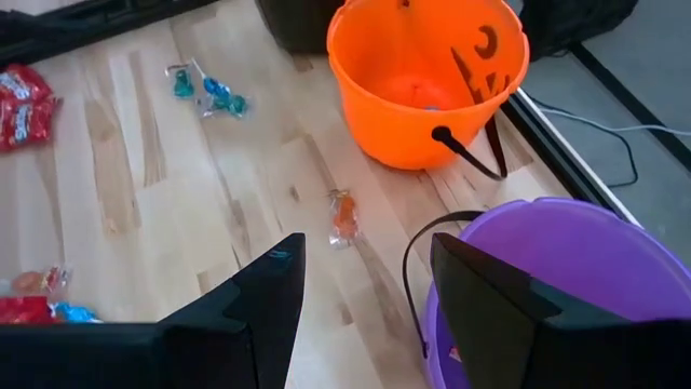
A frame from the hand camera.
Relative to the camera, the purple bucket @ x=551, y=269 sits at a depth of 0.301 m.
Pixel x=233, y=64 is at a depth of 0.493 m.
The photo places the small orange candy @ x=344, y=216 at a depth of 0.385 m.
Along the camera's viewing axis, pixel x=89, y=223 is 0.399 m out.
